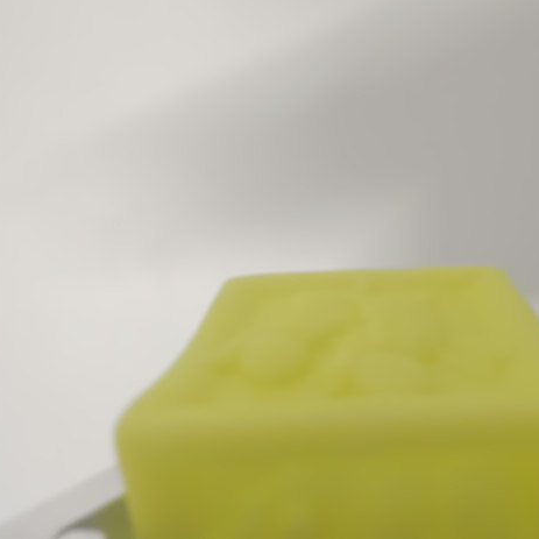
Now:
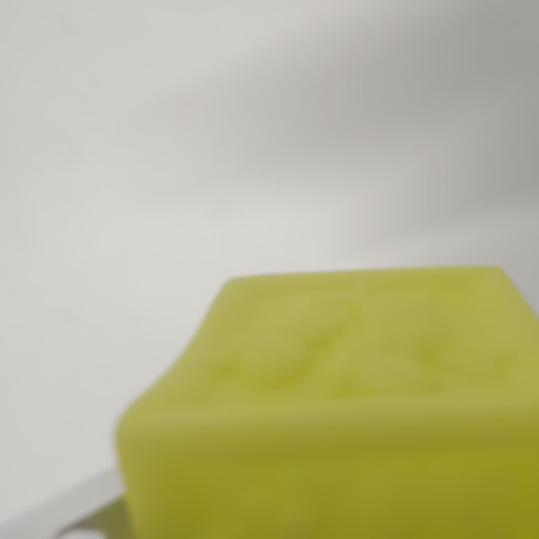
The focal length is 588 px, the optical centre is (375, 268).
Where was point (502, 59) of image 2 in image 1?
out of view
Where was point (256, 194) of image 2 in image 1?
[210, 234]
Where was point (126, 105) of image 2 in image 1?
[27, 113]
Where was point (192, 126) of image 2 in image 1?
[119, 142]
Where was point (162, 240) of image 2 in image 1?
[84, 295]
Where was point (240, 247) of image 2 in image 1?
[190, 304]
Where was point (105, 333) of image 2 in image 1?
[14, 415]
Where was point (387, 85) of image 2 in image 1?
[388, 85]
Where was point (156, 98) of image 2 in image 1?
[68, 103]
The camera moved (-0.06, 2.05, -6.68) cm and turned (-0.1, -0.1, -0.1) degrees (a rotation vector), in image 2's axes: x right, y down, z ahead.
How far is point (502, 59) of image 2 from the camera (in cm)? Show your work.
Match in image 1: out of view, so can't triangulate
Estimated depth ≈ 23.3 cm
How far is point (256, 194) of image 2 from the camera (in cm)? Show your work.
Match in image 1: (210, 234)
Lens distortion: small
Corrected for the turn = (210, 234) rotated by (0.1, 0.1, 0.1) degrees = (211, 233)
Shift in x = 211 − 256 = -45 px
Pixels from centre = 211 − 375 = -164 px
Depth = (focal length × move right − pixels from centre × move ahead) ÷ shift = (588 × (-0.06) − (-164) × (-6.68)) ÷ (-45) = (-35.28 − 1095.52) ÷ (-45) = -1130.8 ÷ (-45) = 25.1 cm
